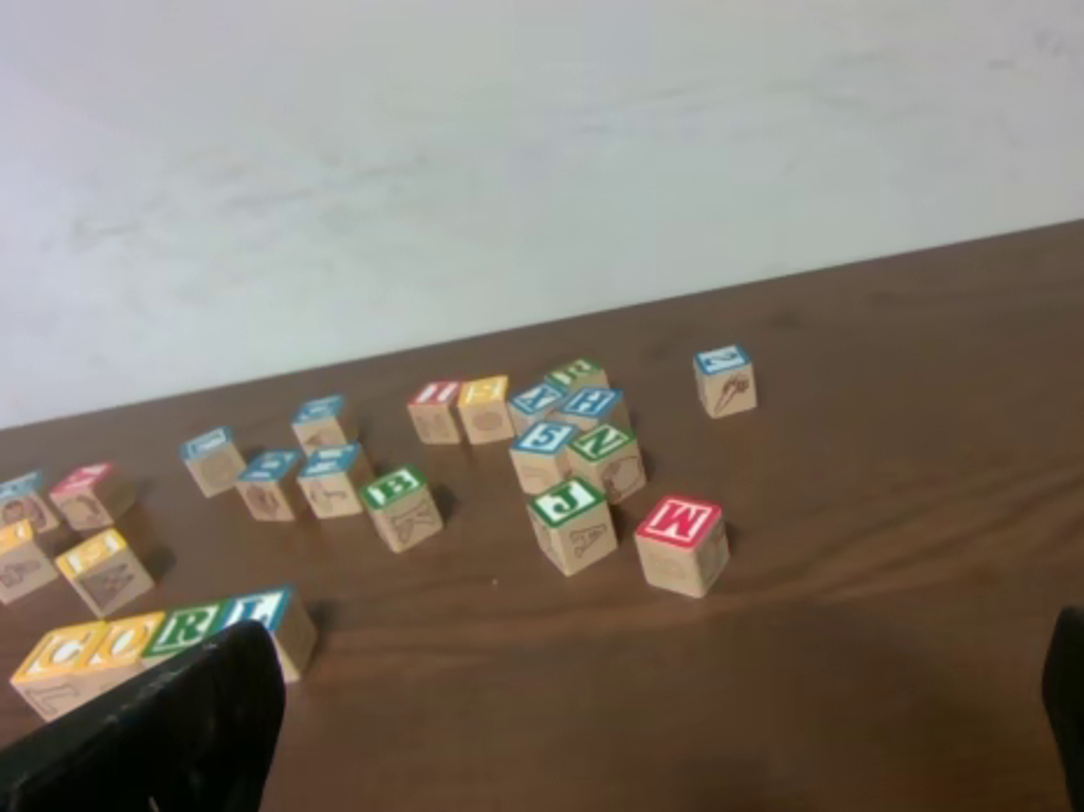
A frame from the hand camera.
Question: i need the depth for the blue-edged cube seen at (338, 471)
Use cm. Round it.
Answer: 42 centimetres

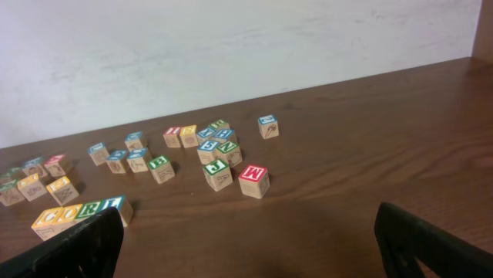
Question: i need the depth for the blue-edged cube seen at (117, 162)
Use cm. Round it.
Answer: 43 centimetres

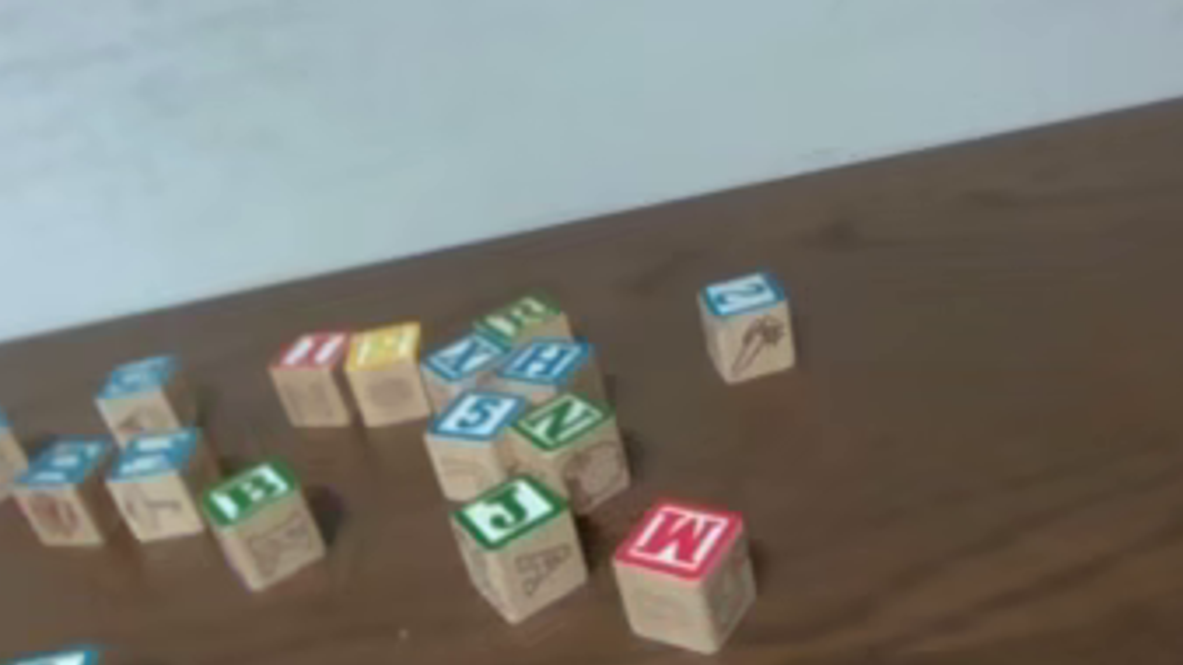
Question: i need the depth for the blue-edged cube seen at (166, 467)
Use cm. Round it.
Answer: 43 centimetres

